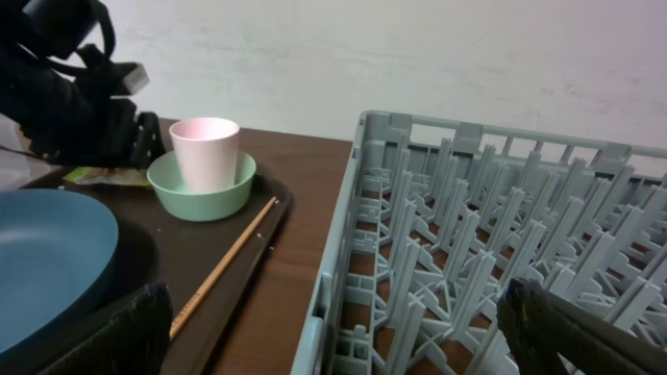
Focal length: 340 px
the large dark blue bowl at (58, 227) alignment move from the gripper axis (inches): left by 10.6, down by 4.1
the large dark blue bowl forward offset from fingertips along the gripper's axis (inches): 8.2
